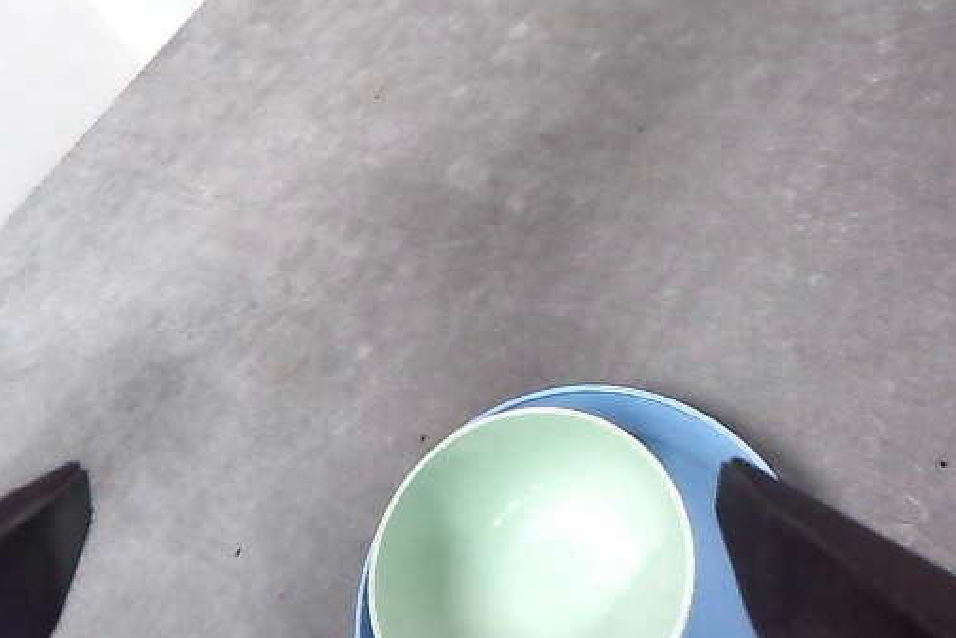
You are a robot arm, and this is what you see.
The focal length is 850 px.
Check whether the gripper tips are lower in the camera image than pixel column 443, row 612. No.
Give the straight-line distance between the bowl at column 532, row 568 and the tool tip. Around 29.6cm, I'd say.
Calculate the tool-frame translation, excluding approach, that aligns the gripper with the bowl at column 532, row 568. It's 5.9cm to the right and 19.3cm down.
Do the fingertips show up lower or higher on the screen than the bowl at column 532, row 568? In the frame, the fingertips appear higher than the bowl at column 532, row 568.
